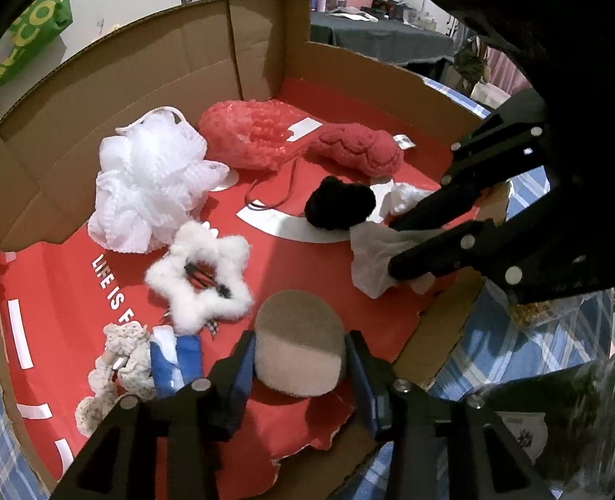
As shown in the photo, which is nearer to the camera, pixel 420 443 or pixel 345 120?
pixel 420 443

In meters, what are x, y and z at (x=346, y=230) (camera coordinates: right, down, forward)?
(0.026, -0.013, 0.165)

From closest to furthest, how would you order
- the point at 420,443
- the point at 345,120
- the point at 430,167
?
1. the point at 420,443
2. the point at 430,167
3. the point at 345,120

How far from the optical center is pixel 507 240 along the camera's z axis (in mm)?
76

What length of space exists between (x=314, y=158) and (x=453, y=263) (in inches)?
5.75

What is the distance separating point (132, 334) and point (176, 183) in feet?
0.280

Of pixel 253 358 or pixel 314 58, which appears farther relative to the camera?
pixel 314 58

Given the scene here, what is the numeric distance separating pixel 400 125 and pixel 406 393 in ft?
0.718

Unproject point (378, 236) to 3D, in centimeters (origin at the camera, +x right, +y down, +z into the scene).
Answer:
(4.1, -0.8, 14.3)

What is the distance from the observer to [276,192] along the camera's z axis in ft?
0.598

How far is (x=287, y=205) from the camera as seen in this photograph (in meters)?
0.176

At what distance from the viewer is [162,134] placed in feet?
0.396

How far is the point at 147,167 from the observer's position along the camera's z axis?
4.49 inches

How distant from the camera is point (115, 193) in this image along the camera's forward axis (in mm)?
110

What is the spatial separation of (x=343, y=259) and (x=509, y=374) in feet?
0.489

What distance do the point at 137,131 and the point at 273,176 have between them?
10.7cm

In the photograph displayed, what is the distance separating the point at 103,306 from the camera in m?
0.131

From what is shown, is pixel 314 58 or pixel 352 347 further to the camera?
pixel 314 58

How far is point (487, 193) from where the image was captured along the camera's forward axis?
0.590ft

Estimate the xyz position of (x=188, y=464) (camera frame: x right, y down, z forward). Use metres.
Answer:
(-0.029, 0.051, 0.040)

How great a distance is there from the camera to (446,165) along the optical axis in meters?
0.194

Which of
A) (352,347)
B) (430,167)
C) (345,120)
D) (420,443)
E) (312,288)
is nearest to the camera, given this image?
(420,443)

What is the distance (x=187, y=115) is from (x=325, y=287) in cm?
20.2
